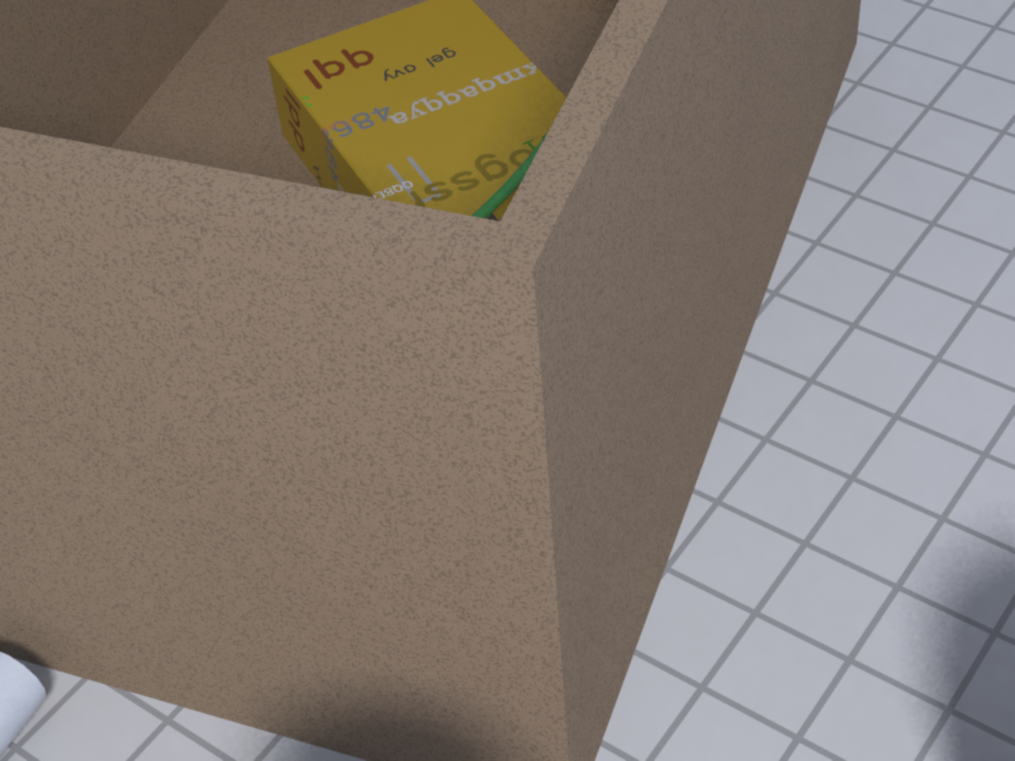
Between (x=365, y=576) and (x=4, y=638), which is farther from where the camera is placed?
(x=4, y=638)

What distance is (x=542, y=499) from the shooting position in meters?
0.390

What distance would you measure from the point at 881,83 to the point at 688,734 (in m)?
0.336

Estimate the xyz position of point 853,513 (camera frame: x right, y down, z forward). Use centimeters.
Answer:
(11.6, 4.5, 56.7)

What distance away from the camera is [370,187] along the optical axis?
632 mm

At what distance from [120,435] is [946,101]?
1.391 feet

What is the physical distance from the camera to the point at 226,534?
1.472 feet

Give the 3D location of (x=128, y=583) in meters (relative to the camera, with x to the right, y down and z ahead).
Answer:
(-0.109, 0.058, 0.486)

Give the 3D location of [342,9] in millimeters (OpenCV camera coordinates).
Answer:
(-77, -173, 787)

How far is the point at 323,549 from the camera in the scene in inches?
17.21

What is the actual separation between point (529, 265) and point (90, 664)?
0.863 ft

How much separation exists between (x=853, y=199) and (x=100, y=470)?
35.0cm

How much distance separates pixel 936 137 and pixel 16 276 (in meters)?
0.428

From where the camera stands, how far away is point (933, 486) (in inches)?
22.55

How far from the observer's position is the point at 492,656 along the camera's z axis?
446 mm

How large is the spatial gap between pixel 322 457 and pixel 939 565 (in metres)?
0.237

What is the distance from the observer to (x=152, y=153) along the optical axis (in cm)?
72.2

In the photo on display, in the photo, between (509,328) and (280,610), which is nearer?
(509,328)

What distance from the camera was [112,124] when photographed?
2.374 feet

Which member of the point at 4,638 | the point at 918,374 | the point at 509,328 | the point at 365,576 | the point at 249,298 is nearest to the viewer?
the point at 509,328

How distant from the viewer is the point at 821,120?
693mm

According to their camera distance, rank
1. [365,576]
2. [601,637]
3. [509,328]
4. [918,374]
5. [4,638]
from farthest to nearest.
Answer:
1. [918,374]
2. [4,638]
3. [601,637]
4. [365,576]
5. [509,328]
